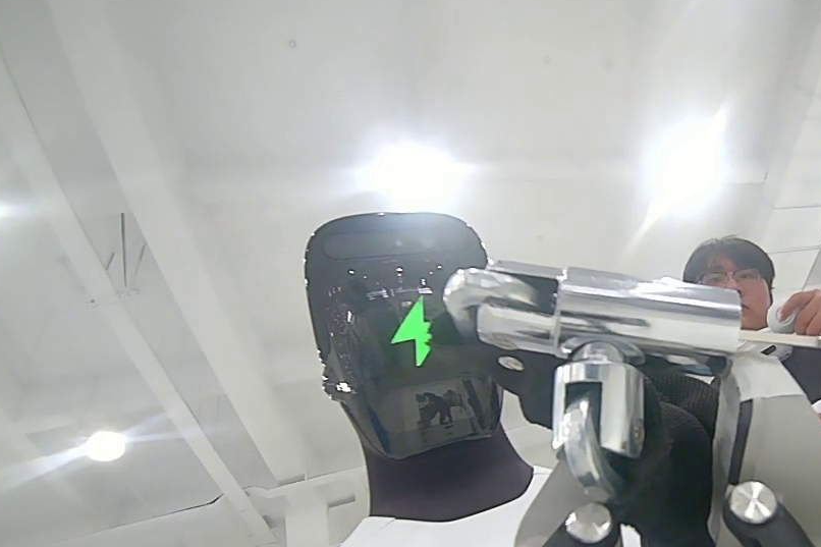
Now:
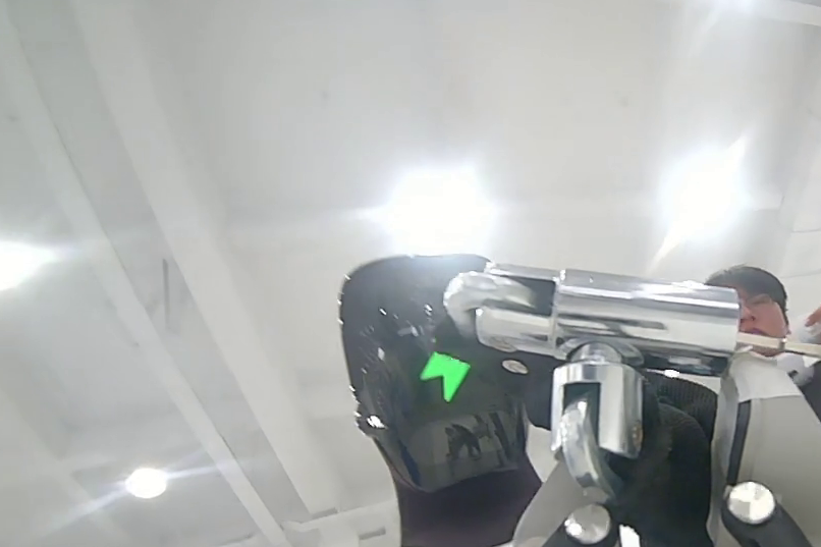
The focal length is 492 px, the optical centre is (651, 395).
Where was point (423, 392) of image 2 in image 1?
[393, 357]
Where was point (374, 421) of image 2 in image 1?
[342, 386]
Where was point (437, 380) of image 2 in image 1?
[408, 344]
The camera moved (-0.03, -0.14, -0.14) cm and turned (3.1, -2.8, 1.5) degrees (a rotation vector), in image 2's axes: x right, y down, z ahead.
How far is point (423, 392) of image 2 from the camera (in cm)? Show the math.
In image 1: (393, 357)
Lens distortion: small
Corrected for the turn = (393, 357) rotated by (-3.1, 2.8, -1.5) degrees = (423, 391)
Parallax in y = 391 - 392 = -1 px, too small to triangulate
Depth ≈ 40.1 cm
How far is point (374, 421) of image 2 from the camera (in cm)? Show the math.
In image 1: (342, 386)
Lens distortion: too large to triangulate
Depth ≈ 40.6 cm
